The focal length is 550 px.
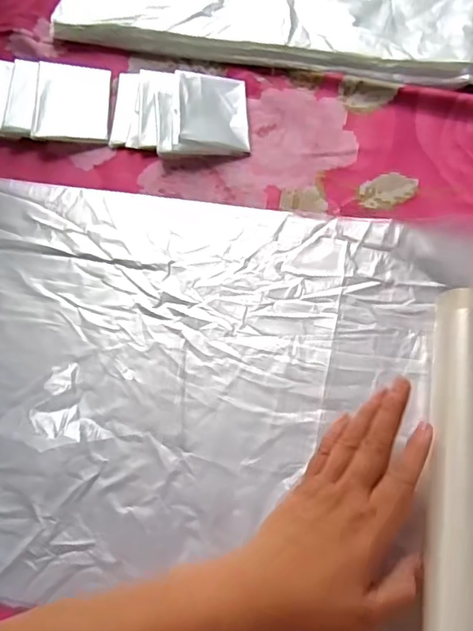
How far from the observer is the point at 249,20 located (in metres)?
0.51

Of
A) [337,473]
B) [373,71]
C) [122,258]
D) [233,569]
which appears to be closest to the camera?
[233,569]

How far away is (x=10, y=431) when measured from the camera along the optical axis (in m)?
0.38

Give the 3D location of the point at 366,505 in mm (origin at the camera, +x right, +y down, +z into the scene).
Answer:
(73, 107, 305)

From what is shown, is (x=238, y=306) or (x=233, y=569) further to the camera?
(x=238, y=306)

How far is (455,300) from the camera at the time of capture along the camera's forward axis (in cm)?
36.5

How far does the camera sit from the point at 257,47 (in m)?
0.51

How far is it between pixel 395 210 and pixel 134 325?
224mm

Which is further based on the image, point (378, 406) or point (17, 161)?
point (17, 161)

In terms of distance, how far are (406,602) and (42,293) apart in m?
0.33

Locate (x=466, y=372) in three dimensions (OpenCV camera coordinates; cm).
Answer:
(14.8, 3.7, 34.4)

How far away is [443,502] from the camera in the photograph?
1.031ft

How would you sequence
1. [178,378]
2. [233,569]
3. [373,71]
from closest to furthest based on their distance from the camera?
[233,569]
[178,378]
[373,71]

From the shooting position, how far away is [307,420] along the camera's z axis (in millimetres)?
370

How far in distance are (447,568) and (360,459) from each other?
0.07 metres

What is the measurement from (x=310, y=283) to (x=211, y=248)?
0.09 metres

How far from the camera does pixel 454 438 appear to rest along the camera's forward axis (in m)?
0.33

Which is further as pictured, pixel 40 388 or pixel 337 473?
pixel 40 388

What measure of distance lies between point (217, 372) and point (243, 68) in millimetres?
295

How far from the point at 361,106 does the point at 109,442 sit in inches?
13.80

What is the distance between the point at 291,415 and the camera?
1.221ft

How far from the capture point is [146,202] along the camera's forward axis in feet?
1.51

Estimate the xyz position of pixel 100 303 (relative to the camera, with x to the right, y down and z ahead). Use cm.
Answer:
(-10.4, -0.9, 42.6)
